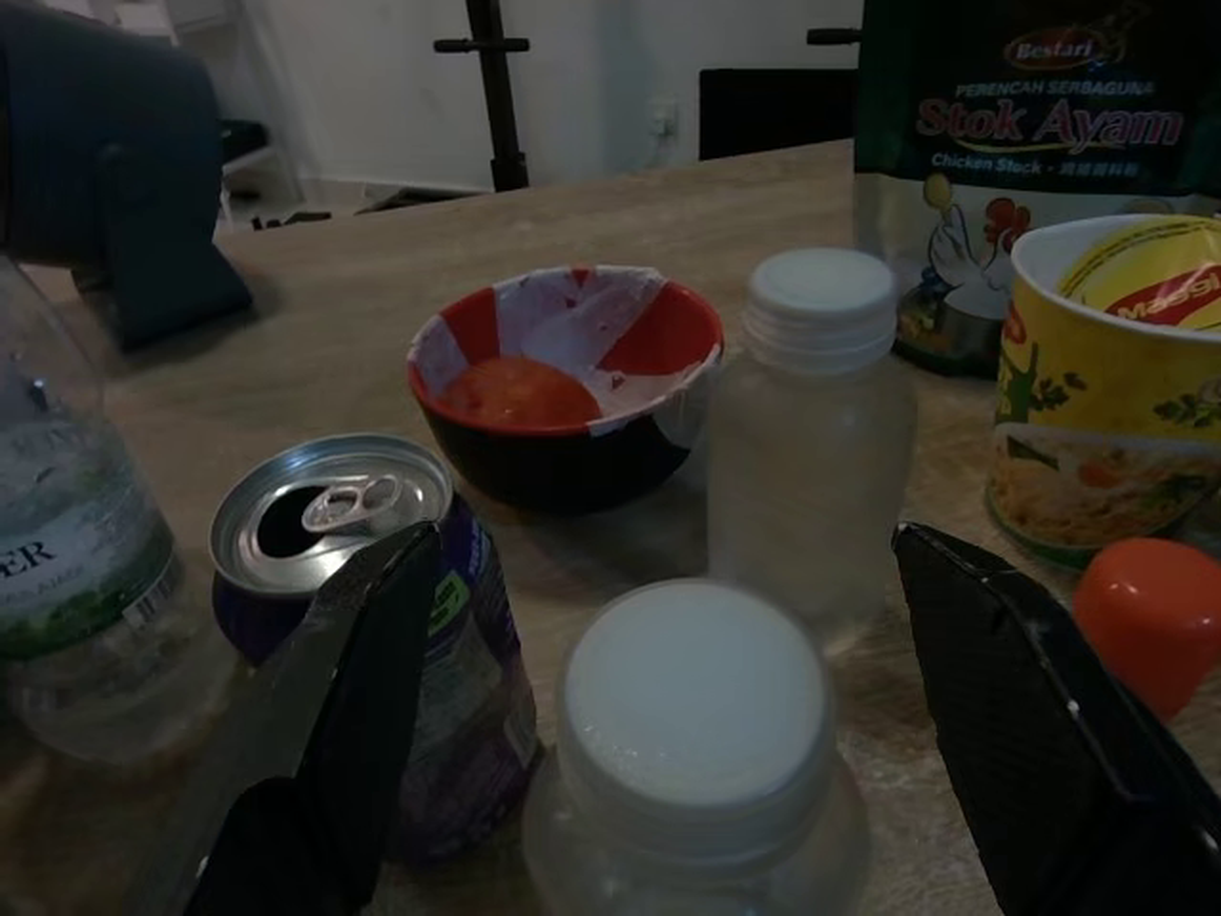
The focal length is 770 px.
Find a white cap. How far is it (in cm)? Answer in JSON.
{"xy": [825, 304], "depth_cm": 19.0}
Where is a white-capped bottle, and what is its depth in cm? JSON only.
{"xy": [811, 424], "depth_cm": 20.2}
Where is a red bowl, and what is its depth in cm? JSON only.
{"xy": [620, 329], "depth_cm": 35.0}
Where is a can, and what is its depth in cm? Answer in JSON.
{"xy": [319, 500], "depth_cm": 17.1}
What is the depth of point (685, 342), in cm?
32.7
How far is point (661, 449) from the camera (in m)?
0.276
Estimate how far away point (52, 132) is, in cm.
38.4
